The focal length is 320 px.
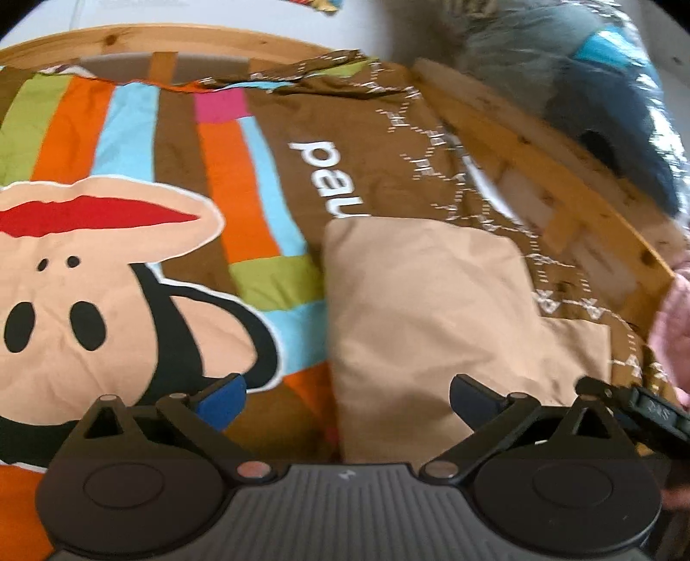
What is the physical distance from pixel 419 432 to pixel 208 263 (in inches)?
9.11

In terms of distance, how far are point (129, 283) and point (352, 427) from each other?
211 millimetres

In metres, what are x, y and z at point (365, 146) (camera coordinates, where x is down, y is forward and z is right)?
(-0.234, 0.460, 0.027)

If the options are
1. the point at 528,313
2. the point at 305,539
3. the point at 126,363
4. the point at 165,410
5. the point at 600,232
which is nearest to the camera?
the point at 305,539

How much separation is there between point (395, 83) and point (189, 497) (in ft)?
2.037

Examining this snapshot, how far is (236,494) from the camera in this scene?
5.0 cm

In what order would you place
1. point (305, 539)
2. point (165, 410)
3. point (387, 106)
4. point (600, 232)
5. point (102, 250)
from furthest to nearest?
1. point (387, 106)
2. point (600, 232)
3. point (102, 250)
4. point (165, 410)
5. point (305, 539)

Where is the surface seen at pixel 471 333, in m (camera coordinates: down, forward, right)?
(0.024, 0.203, 0.083)

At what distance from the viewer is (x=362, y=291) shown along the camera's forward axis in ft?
0.755

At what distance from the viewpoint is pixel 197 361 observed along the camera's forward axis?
0.204 metres

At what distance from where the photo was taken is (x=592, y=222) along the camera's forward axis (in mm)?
396

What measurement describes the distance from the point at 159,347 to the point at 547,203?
0.594 m

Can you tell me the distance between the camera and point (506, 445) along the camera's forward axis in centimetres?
6.6

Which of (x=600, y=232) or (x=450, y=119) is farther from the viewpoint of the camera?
(x=450, y=119)

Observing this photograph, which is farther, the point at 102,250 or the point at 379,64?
the point at 379,64

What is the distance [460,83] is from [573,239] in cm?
41.2

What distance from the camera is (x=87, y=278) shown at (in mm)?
201

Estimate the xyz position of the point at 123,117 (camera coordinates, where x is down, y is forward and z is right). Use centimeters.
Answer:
(-25.9, 32.0, -32.4)

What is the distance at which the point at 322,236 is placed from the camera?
0.359 m

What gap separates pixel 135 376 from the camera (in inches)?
6.85

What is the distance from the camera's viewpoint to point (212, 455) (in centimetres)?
6.1

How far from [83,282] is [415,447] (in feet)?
0.905

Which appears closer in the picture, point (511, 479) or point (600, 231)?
point (511, 479)
